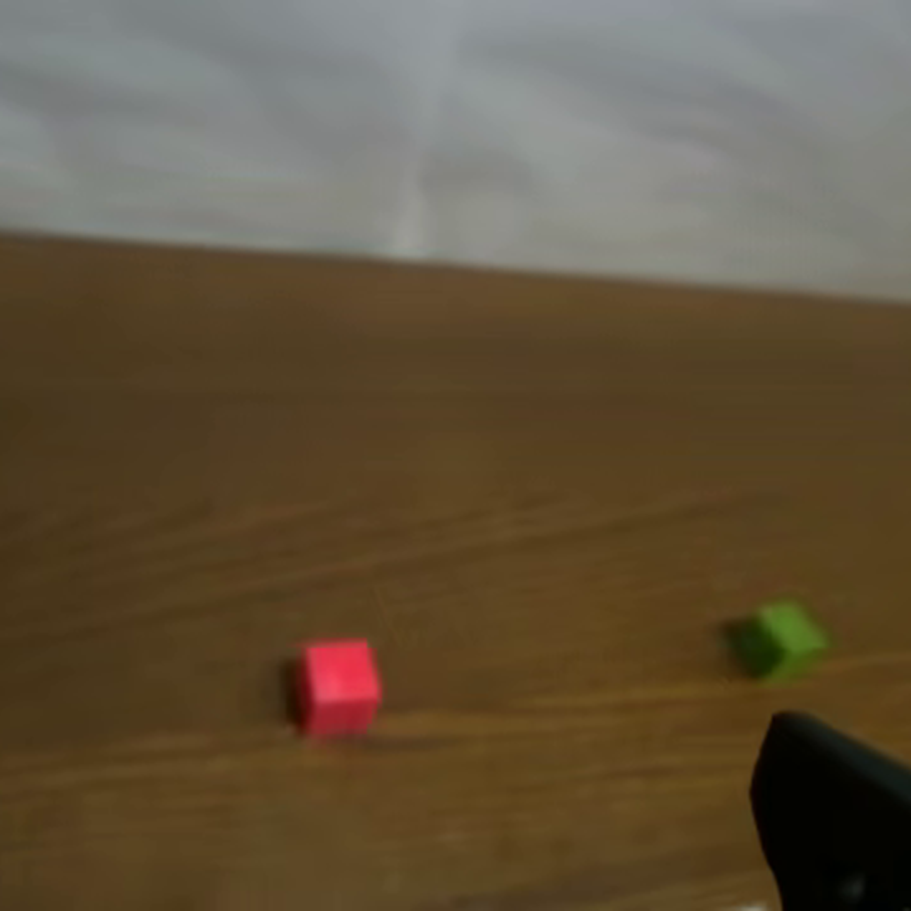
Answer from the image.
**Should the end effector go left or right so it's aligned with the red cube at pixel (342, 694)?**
It's left for the red cube at pixel (342, 694).

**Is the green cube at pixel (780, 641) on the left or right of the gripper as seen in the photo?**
The answer is right.

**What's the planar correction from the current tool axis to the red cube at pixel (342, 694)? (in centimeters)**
Move 1.3 cm left and 14.6 cm down.

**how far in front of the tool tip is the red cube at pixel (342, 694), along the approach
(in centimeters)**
Roughly 16.8 cm.

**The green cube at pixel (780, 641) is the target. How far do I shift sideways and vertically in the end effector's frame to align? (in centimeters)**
Go 18.9 cm right and 17.7 cm down.

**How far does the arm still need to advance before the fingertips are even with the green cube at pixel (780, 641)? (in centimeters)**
25.0 cm from the fingertips.

